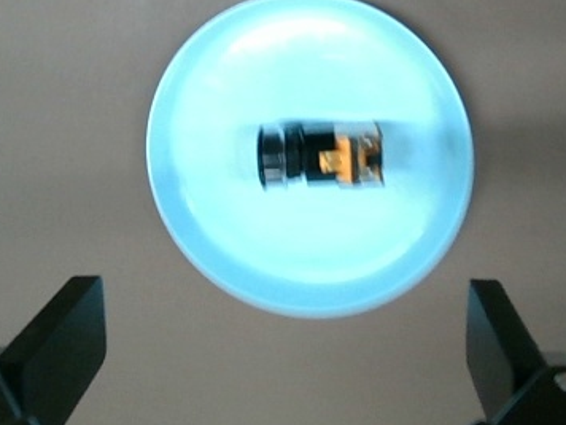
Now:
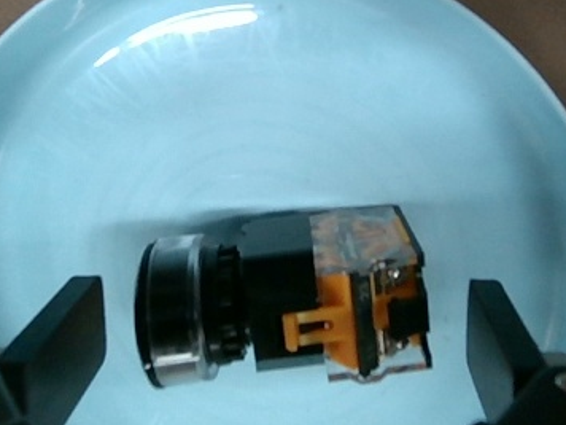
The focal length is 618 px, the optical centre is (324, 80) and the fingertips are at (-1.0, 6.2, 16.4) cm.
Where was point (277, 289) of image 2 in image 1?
[317, 145]
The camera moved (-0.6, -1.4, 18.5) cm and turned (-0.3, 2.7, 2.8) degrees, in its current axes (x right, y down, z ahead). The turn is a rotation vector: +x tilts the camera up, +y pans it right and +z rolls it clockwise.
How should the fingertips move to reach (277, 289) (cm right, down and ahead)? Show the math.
Same point in image 1: (317, 145)
Lens distortion: small
Without the rotation = (317, 145) rotated by (0.3, -2.7, -2.8) degrees = (291, 143)
Parallax in y = 143 − 289 = -146 px
Pixels from centre = 143 − 80 = 63 px
Depth = (focal length × move down − pixels from centre × move ahead) / parallax = (618 × (-1.4) − 63 × 18.5) / (-146) = (-865.2 − 1165.5) / (-146) = -2030.7 / (-146) = 13.9 cm
Right of the camera = (x − centre x) × depth / focal length = (277 − 324) × 13.9 / 618 = -1.1 cm
Down from the camera = (y − centre y) × depth / focal length = (289 − 80) × 13.9 / 618 = 4.7 cm
From the fingertips = (right, down, depth) − fingertips = (-1.1, 4.7, 13.9) − (-1.0, 6.2, 16.4) = (-0.1, -1.5, -2.5) cm
Between the fingers? maybe
